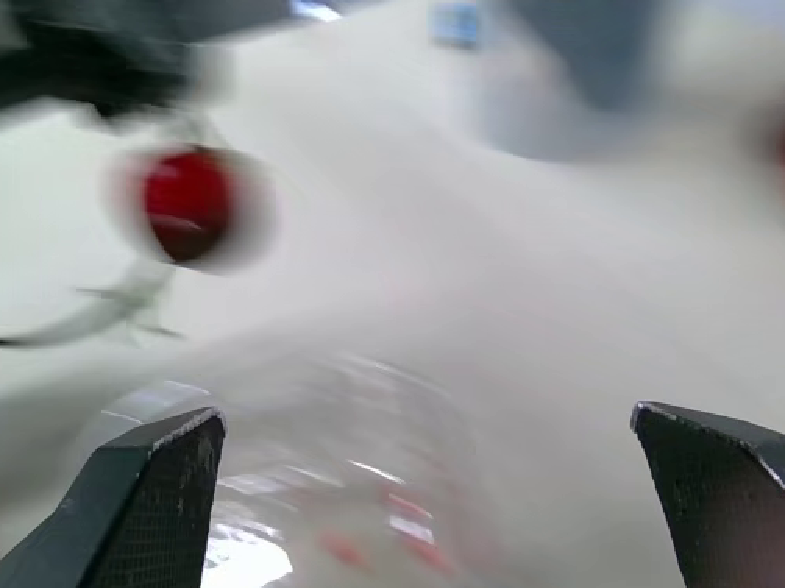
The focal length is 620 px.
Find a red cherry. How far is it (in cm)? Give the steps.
Location: (191, 183)
Edge pixels: (177, 154), (206, 256)
Apparent span = √((206 - 177)² + (256 - 154)²) = 106 px
Physical span ≈ 2.6 cm
Distance from the camera = focal length × physical span / apparent span = 620 × 2.6 / 106 = 15.2 cm
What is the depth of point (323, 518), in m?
0.304
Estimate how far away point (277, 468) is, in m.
0.322
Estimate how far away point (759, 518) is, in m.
0.070
